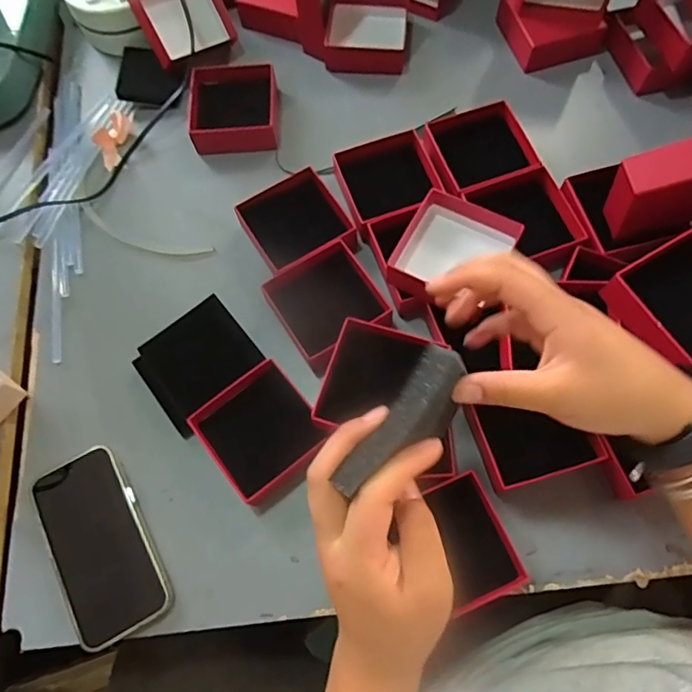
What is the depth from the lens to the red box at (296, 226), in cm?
50.9
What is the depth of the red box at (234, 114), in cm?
56.3
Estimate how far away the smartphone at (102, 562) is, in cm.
42.8
